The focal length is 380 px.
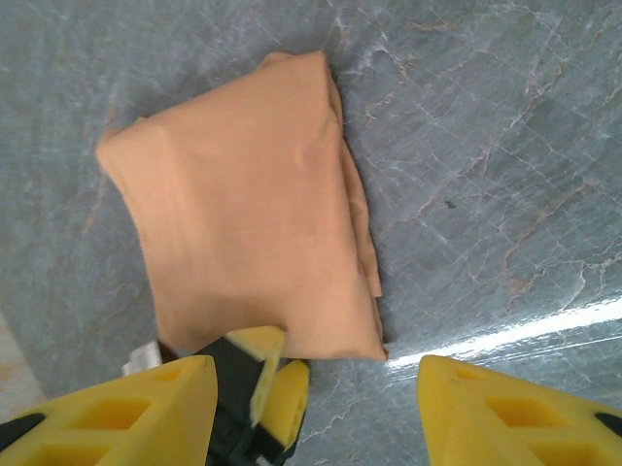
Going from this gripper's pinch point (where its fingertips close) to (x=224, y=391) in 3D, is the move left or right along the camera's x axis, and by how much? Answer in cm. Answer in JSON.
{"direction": "left", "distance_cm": 5.4}

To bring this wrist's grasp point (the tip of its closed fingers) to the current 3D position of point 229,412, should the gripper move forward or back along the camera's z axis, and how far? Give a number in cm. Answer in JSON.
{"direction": "forward", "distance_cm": 12.5}

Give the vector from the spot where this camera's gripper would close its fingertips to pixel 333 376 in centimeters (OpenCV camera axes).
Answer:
(1.5, 8.4, 21.6)

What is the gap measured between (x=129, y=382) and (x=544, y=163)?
212 mm

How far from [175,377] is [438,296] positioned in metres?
0.202

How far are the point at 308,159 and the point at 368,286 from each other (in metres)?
0.095

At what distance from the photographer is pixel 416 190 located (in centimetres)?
23.7

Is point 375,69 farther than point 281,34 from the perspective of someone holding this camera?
No

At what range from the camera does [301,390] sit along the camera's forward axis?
0.986 ft

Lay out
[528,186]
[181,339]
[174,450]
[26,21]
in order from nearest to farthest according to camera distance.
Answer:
[174,450]
[528,186]
[181,339]
[26,21]

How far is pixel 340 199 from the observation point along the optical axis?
0.246 meters

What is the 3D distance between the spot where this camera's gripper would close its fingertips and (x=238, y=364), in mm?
160

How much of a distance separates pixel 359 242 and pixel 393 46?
122 mm

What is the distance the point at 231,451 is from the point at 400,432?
5.56 inches

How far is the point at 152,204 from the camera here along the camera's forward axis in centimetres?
32.0

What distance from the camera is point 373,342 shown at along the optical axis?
26.3 cm

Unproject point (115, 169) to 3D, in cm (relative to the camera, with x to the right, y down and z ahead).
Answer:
(-16.7, -5.0, 31.5)

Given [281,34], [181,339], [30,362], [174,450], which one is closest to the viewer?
[174,450]

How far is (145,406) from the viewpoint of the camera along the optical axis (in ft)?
0.226

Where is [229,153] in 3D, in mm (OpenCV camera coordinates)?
(-59, -53, 264)

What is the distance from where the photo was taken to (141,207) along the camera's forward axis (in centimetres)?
32.9

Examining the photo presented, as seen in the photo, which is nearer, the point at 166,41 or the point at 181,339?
the point at 166,41

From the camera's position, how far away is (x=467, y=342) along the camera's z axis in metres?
0.245

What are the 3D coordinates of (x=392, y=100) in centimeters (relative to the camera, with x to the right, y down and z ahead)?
(4.7, -7.9, 23.1)

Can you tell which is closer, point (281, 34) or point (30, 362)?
point (281, 34)

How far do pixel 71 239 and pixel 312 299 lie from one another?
0.355 metres

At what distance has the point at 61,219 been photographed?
18.26 inches
